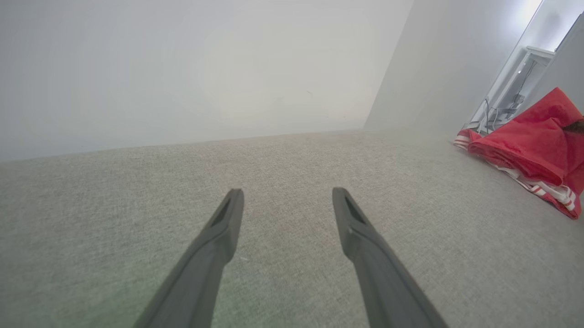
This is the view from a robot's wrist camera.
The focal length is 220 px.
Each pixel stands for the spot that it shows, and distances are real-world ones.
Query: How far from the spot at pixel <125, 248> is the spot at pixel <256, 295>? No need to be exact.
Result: Looks like 8 cm.
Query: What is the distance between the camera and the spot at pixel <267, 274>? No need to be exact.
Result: 12 cm or so.
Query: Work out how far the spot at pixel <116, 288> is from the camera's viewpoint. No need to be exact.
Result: Looks like 11 cm.
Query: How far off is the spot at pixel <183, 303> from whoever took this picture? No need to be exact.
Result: Looks like 5 cm.
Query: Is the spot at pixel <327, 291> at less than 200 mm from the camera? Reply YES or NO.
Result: YES.
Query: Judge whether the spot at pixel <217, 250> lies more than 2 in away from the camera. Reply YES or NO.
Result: YES.
